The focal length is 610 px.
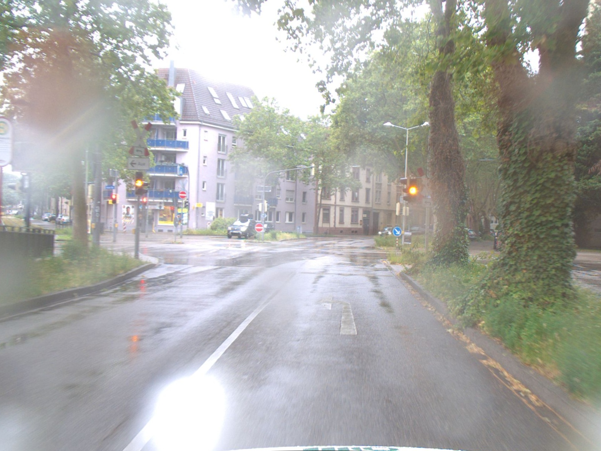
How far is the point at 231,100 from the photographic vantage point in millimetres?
77590

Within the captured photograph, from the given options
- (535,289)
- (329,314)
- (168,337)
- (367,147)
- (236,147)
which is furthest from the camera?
(236,147)

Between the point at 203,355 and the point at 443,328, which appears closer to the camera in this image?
the point at 203,355

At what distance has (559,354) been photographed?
521cm

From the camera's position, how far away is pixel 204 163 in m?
70.1

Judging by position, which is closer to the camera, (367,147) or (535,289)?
(535,289)

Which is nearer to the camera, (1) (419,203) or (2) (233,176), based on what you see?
(1) (419,203)

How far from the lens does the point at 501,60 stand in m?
8.25

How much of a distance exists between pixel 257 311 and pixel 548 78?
5916 mm

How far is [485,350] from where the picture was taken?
7.53m

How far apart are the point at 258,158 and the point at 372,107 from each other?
3049 centimetres

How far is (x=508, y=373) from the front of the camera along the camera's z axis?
6455mm

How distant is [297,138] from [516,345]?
65.2 meters

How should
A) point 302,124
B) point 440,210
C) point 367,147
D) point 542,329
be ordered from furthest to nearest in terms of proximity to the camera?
point 302,124, point 367,147, point 440,210, point 542,329

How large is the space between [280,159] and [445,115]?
5279cm

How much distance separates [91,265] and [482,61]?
11.5m

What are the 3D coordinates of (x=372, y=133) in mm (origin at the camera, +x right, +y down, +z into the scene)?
(5773, -7070, 48592)

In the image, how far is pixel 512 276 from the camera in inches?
361

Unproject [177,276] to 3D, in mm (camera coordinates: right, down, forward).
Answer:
(-10105, 4003, 50297)

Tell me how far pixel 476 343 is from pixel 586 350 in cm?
297

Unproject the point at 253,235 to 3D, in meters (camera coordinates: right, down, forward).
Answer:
(-3.49, 0.67, 45.34)

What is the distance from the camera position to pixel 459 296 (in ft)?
33.2

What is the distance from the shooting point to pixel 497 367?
6.85m
